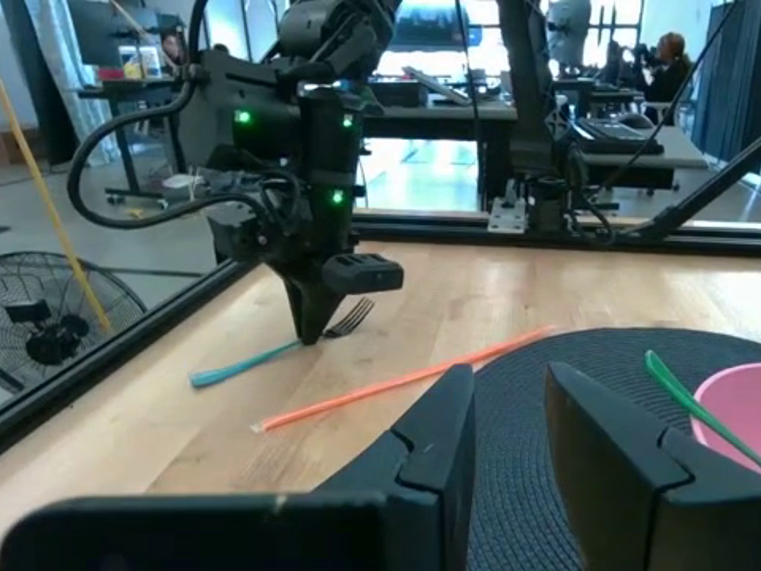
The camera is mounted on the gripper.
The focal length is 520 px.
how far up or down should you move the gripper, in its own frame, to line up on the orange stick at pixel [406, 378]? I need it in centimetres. down: 15.2 cm
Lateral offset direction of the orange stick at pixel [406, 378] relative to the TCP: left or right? left
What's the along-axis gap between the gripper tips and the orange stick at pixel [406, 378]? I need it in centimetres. approximately 26.8 cm
